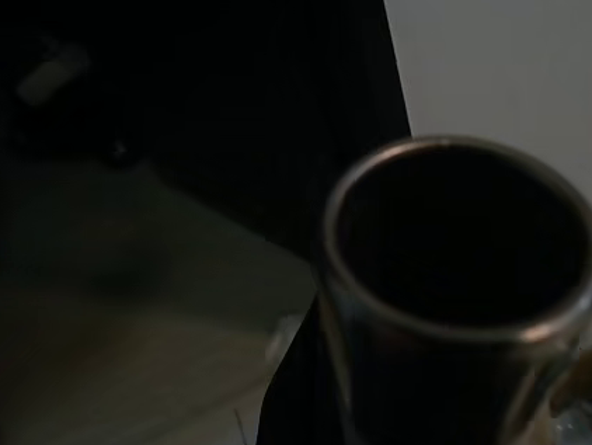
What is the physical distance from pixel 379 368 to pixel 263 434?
42mm

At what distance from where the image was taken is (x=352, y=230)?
0.221 ft

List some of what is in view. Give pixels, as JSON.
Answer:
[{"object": "metal broom handle", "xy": [465, 303]}]

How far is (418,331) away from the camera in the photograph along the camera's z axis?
52 millimetres

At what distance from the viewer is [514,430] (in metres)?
0.06

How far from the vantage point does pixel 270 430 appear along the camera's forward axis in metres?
0.09

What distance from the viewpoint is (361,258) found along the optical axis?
0.07m

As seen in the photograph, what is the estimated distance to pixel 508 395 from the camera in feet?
0.18

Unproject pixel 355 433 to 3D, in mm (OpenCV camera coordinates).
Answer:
(7, 26, 68)

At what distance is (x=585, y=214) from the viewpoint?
62mm

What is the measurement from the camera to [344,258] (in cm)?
6.2

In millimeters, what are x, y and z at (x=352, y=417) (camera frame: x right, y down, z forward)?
(7, 23, 67)
